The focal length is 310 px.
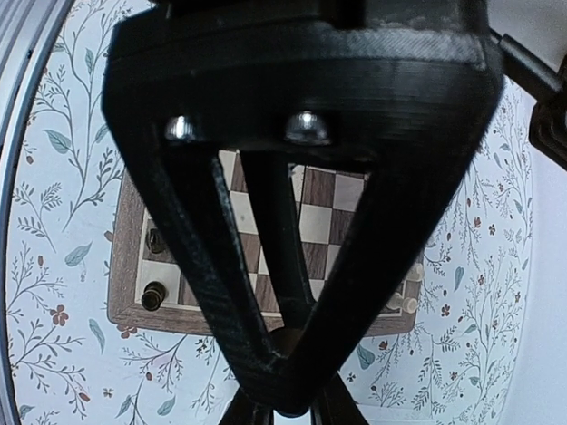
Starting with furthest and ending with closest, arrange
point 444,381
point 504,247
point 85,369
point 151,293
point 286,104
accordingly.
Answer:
point 504,247, point 444,381, point 85,369, point 151,293, point 286,104

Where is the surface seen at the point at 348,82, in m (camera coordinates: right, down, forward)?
(0.007, -0.015, 0.032)

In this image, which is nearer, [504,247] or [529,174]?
[504,247]

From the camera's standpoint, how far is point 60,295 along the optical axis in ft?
0.681

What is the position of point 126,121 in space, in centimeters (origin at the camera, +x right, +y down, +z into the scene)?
(-2.6, -1.5, 4.6)

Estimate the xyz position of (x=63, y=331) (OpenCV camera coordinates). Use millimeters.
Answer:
(-189, 102, 206)

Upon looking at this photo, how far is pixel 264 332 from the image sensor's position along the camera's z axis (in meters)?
0.061

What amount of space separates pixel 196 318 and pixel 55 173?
17.0 cm

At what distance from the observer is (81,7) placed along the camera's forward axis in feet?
0.715

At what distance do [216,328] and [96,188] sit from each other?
219 mm

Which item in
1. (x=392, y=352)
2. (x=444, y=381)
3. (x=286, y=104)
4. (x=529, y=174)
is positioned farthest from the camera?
(x=529, y=174)

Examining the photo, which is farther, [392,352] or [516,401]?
[516,401]

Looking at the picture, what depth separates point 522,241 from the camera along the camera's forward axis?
1.316 feet

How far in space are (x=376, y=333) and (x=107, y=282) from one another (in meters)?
0.246

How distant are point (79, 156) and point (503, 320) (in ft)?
1.898

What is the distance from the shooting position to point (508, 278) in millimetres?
383

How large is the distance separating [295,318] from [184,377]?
20.1cm

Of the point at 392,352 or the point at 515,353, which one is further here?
the point at 515,353

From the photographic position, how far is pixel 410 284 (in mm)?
286

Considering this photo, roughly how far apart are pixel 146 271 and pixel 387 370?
0.271 metres

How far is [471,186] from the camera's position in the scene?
0.359 meters

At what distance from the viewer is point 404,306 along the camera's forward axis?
0.252 meters

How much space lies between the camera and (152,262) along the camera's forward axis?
0.214 m
